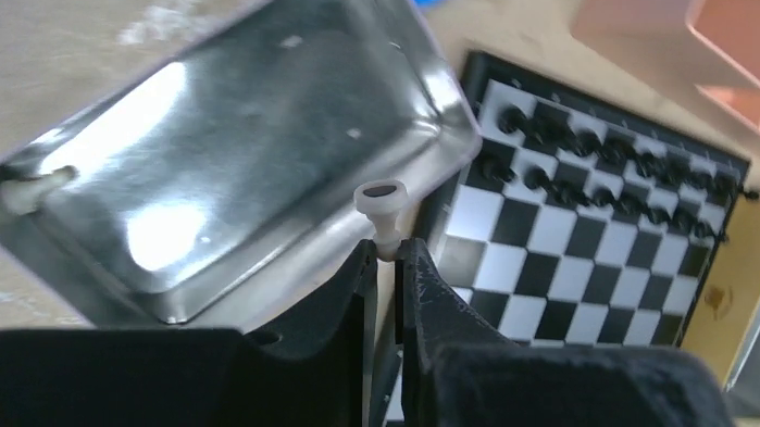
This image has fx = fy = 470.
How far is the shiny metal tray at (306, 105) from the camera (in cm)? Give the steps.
True size ≈ 13.6 cm
Edge pixels: (161, 64), (300, 284)
Apparent size = √((300 − 161)² + (284 − 64)²) = 260 px
Distance from the camera = focal length × true size / apparent size = 470 × 13.6 / 260 = 24.6 cm
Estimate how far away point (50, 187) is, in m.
0.211
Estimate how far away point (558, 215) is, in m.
0.313
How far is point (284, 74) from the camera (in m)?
0.239
